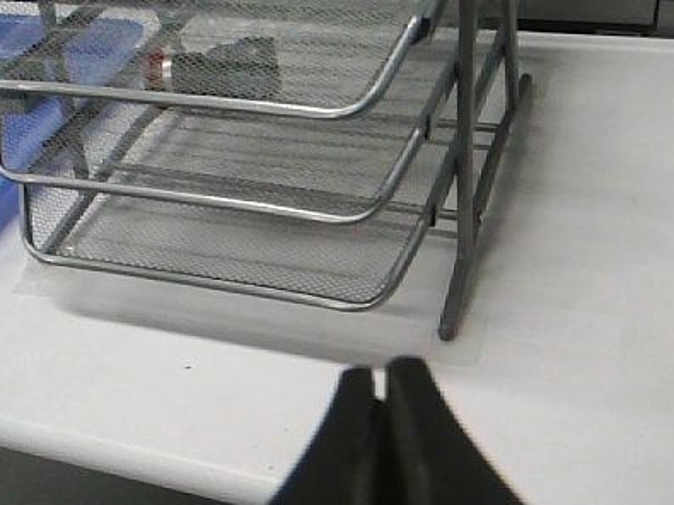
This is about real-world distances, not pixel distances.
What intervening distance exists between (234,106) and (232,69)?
0.127ft

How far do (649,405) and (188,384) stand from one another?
252mm

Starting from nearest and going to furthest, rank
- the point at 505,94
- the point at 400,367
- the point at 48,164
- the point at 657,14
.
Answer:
the point at 400,367
the point at 48,164
the point at 505,94
the point at 657,14

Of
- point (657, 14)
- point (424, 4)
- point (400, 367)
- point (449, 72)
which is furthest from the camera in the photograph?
point (657, 14)

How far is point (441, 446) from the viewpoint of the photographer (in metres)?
0.089

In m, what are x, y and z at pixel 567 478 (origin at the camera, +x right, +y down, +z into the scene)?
(0.112, 0.110, 0.414)

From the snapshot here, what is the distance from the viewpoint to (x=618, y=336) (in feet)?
1.548

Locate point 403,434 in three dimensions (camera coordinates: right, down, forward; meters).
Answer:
(0.007, 0.020, 0.093)

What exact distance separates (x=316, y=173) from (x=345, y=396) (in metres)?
0.505

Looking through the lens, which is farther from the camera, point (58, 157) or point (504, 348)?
point (58, 157)

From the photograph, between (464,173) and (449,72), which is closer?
(449,72)

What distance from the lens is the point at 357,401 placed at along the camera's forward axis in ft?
0.329

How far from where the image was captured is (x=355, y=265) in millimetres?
533

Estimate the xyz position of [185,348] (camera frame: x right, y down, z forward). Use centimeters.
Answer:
(-9.0, 5.7, 51.1)

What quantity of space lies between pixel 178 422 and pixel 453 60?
24.8 centimetres

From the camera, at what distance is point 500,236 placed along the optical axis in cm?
54.3

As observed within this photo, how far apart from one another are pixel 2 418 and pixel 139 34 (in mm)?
229

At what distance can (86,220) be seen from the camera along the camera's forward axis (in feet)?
1.964

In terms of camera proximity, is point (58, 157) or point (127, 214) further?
point (127, 214)

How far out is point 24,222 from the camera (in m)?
0.528

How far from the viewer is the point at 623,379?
45.0cm

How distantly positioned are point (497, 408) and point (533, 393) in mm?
22

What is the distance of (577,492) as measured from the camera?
0.408 m
